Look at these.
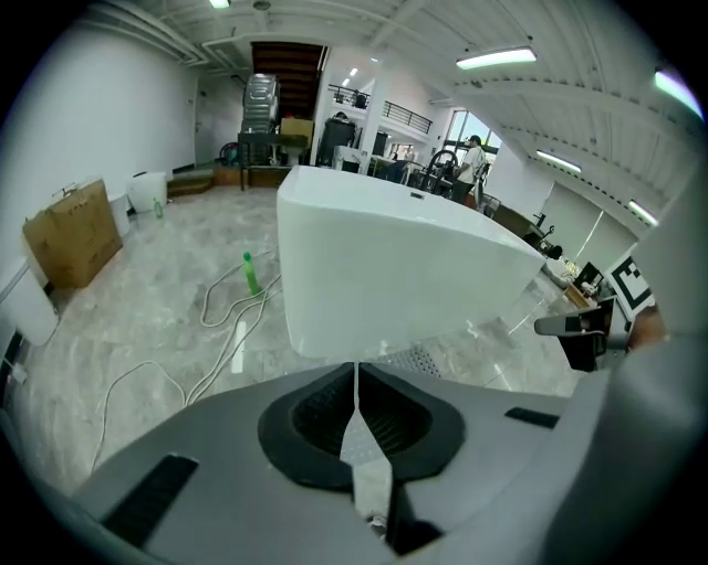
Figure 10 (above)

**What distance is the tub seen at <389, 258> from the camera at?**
It's roughly 36.2 centimeters from the lens.

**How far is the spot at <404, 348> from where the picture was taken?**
I'd say 73.3 centimeters.

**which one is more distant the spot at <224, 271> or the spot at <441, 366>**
The spot at <224, 271> is further away.

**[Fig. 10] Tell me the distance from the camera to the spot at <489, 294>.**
The depth is 67.7 centimeters.

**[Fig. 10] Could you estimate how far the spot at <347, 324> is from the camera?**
It's about 51.7 centimeters away.

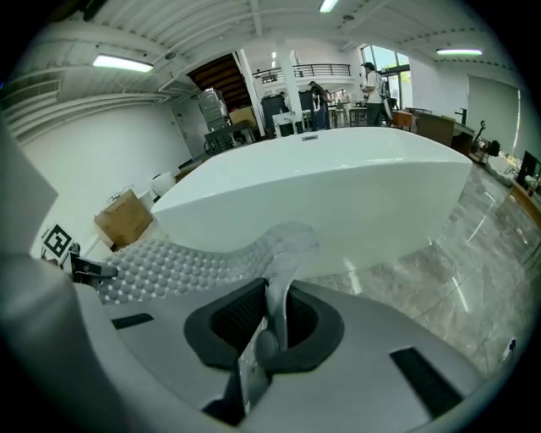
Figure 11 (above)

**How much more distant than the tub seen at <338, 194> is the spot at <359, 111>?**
Looks like 181.1 centimeters.

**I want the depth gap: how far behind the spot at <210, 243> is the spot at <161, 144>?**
Something like 226.6 centimeters.

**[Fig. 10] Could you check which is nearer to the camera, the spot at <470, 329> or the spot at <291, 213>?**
The spot at <291, 213> sits closer.

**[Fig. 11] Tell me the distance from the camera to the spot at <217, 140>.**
Somewhere near 284.9 centimeters.

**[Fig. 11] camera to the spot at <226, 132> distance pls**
About 238.2 centimeters.

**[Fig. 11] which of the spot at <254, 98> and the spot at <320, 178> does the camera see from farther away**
The spot at <254, 98> is more distant.

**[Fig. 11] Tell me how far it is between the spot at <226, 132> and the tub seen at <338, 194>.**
Estimated: 289.0 centimeters.

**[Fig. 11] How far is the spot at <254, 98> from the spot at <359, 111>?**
About 255.6 centimeters apart.

